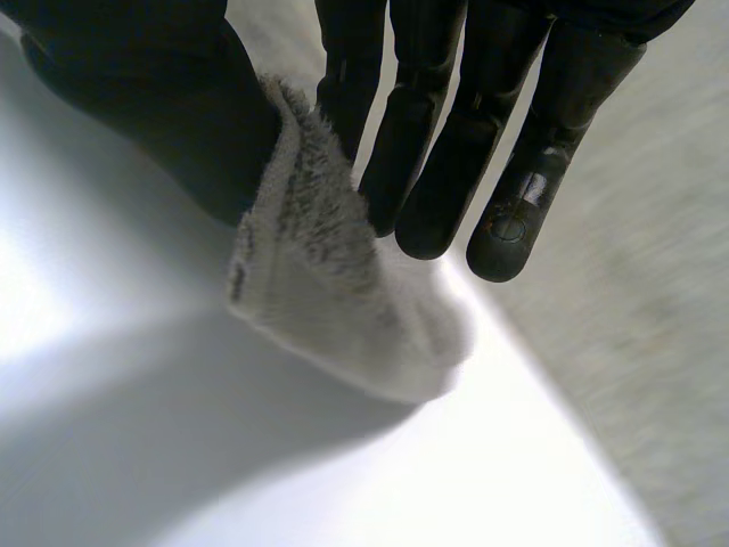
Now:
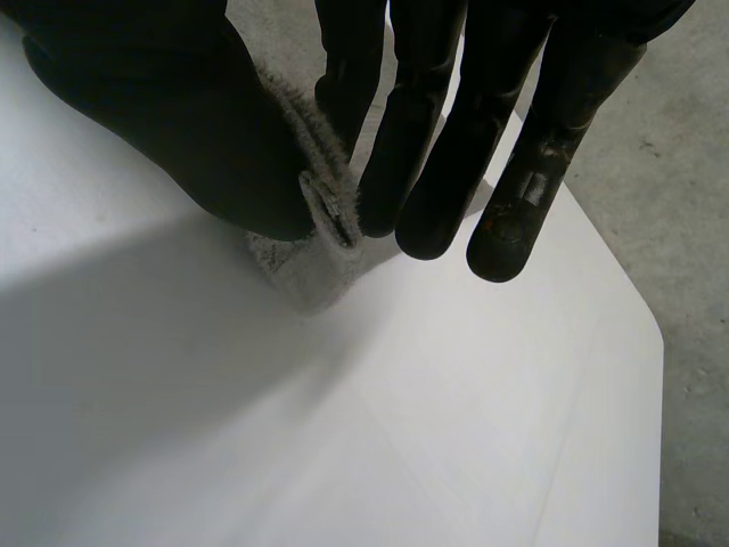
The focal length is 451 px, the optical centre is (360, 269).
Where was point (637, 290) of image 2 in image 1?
[632, 505]
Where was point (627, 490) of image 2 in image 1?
out of view
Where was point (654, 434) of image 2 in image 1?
out of view
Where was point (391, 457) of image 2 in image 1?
out of view
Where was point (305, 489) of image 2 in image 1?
out of view
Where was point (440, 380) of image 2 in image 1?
out of view
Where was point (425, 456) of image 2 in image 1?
out of view
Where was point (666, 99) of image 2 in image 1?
[636, 302]
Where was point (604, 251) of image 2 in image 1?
[590, 459]
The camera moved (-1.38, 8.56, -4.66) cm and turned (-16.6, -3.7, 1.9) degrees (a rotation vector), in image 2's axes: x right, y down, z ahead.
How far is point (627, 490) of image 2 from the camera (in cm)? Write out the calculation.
Match in image 1: out of view, so can't triangulate
Depth ~ 34.8 cm
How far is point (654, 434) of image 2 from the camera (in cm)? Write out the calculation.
Match in image 1: out of view, so can't triangulate
Depth ~ 44.3 cm
